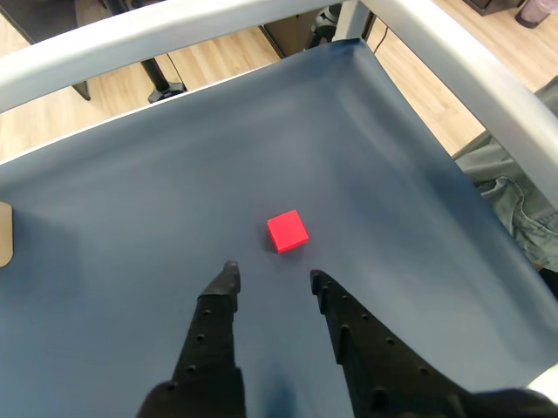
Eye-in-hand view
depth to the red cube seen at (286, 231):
20.1 cm
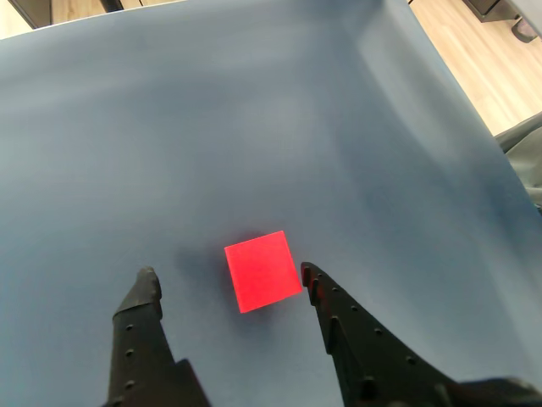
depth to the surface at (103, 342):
16.2 cm
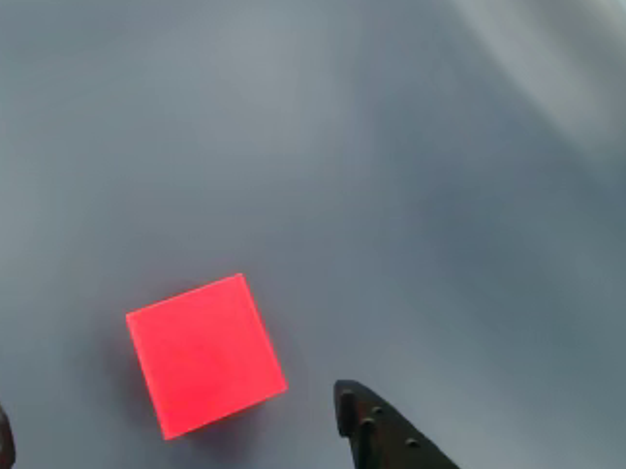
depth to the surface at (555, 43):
26.2 cm
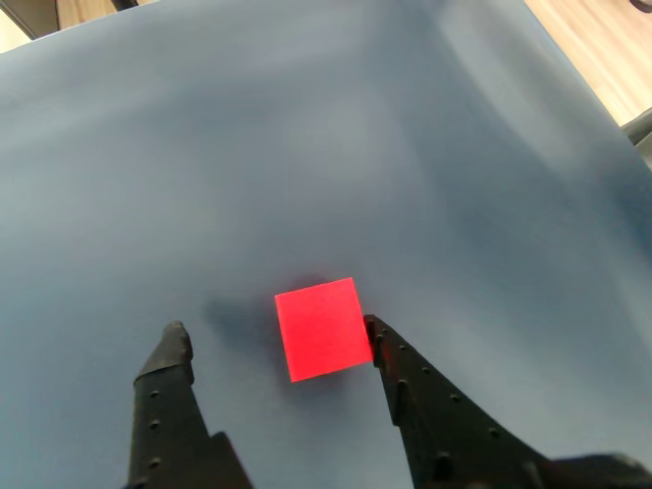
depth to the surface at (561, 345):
16.5 cm
